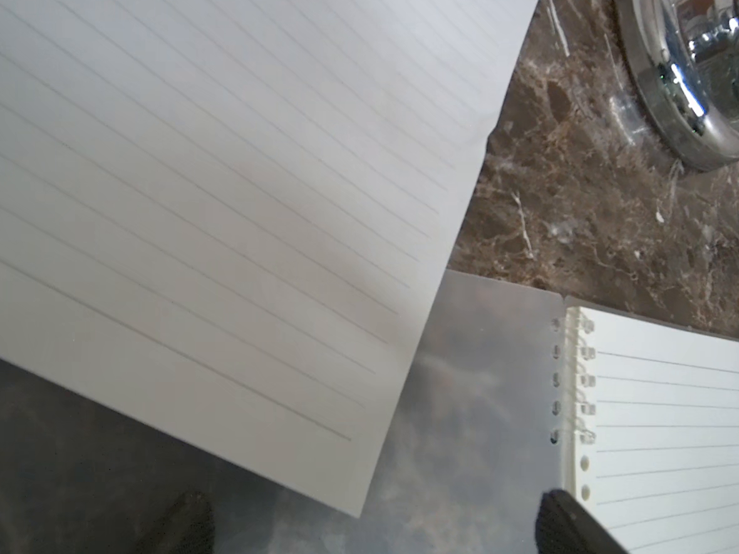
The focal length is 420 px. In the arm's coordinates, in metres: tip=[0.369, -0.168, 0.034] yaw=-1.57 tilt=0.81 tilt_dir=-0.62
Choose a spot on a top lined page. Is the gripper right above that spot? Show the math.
Top lined page: at (131, 124)
Spot straight below the gripper: (328, 487)
Offset right in the image ≈ -0.053 m
Offset up in the image ≈ 0.084 m
Image right, in the arm's axes = (cos(yaw), sin(yaw)) = (cos(-1.57), sin(-1.57)) = (0.001, -1.000)
Image up, in the arm's axes = (-sin(yaw), cos(yaw)) = (1.000, 0.001)
Move = offset right × image right + offset up × image up = -0.053 × (0.001, -1.000) + 0.084 × (1.000, 0.001) = (0.084, 0.053) m
New position = tip + move = (0.369, -0.168) + (0.084, 0.053) = (0.453, -0.115) m
Length of the move = √(0.084² + 0.053²) = 0.099 m
Lined up (within 0.02 m)? 0.099 ≥ 0.02, so no
